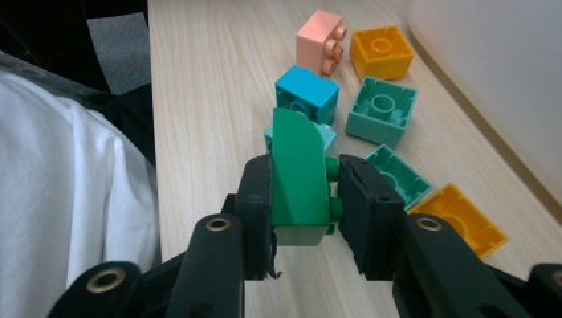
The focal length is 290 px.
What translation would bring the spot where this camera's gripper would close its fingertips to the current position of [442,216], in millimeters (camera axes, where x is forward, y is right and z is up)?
(16, 64, -20)

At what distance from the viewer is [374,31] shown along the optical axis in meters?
0.197

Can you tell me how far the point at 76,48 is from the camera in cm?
34.4

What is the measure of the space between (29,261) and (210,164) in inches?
3.70

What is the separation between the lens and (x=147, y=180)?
7.99 inches

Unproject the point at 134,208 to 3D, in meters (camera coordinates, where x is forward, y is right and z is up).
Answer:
(0.172, -0.088, -0.030)

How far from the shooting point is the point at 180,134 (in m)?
0.186

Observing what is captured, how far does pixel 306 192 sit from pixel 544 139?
0.127 meters

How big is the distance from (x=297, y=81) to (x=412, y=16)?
112 millimetres

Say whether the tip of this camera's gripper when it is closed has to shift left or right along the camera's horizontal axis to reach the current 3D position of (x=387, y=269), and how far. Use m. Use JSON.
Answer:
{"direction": "right", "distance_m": 0.020}

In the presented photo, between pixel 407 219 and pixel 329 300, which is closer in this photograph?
pixel 407 219

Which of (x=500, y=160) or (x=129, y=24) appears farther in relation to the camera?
(x=129, y=24)

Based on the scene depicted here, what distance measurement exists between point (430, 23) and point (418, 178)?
0.118 metres

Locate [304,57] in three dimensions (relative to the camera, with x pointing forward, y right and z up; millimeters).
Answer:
(197, 16, 69)

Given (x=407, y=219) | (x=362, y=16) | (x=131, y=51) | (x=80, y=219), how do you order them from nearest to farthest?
(x=407, y=219) < (x=80, y=219) < (x=362, y=16) < (x=131, y=51)

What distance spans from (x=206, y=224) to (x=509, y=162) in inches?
6.98

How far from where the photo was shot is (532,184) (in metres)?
0.156

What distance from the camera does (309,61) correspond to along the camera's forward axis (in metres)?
0.197

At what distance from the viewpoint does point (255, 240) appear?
74 mm

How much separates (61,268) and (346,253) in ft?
0.461

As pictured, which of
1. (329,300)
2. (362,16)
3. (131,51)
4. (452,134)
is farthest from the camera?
(131,51)

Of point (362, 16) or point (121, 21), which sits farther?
point (121, 21)

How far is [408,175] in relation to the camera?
0.141 metres

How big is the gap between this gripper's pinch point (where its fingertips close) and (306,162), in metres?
0.009

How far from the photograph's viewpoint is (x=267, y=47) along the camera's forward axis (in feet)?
0.749

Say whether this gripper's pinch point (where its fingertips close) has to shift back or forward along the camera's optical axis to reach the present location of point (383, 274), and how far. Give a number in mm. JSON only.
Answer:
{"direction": "back", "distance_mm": 34}

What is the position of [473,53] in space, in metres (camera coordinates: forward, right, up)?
(0.163, 0.110, 0.060)
